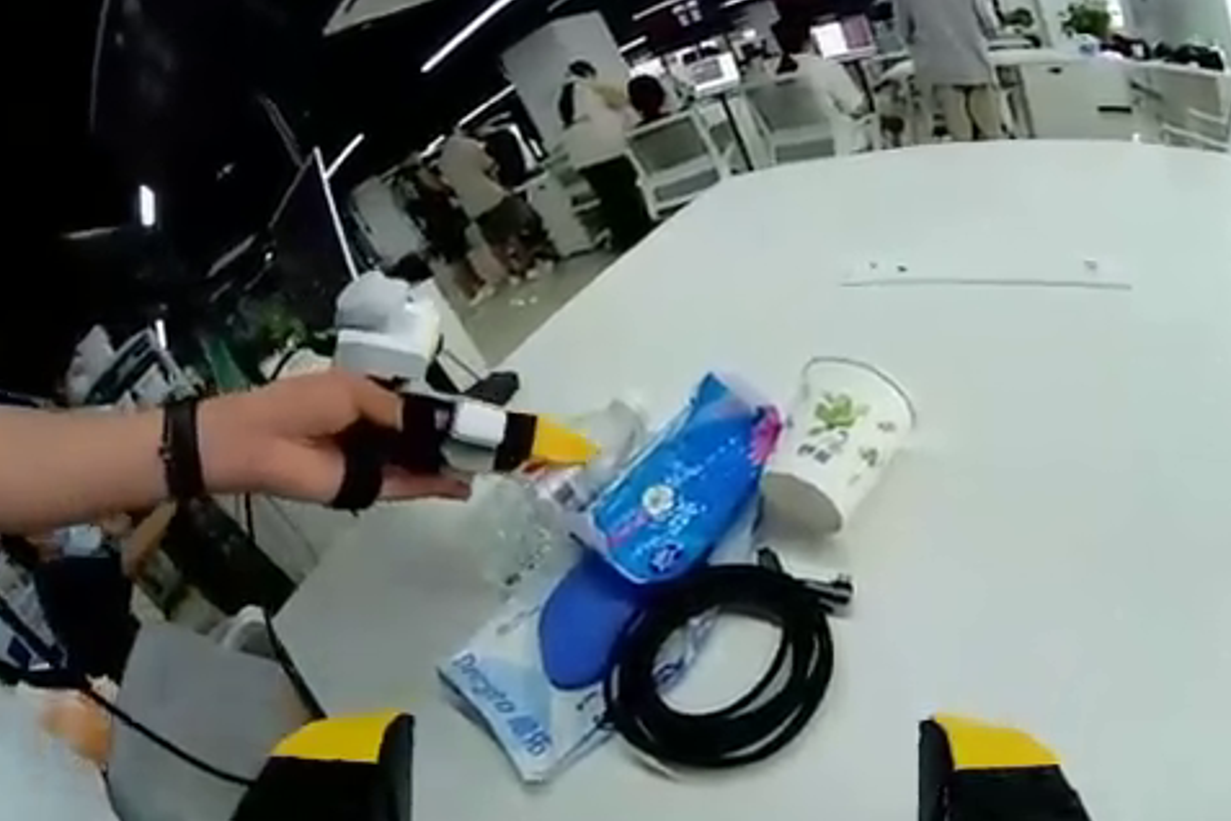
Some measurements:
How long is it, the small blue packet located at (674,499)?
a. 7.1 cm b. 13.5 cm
b.
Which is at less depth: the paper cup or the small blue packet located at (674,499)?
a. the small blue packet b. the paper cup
b.
